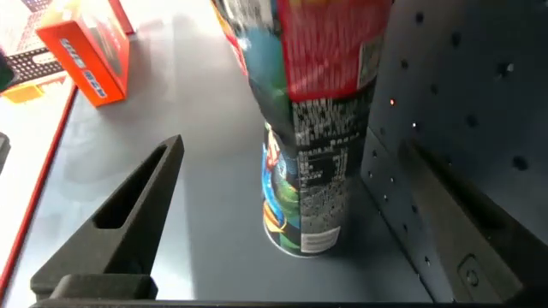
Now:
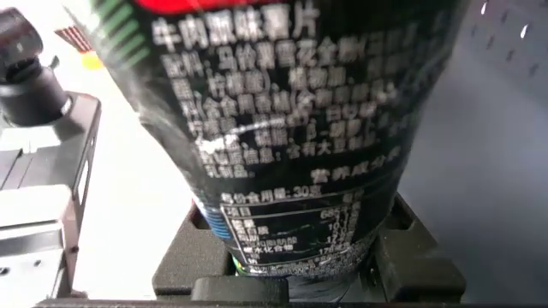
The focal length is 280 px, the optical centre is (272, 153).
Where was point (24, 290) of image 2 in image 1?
out of view
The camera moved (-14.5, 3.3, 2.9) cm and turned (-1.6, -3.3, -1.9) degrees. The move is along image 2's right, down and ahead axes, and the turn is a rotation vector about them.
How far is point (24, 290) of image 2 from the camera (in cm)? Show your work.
Match in image 1: out of view, so can't triangulate
Estimated depth ≈ 29.2 cm
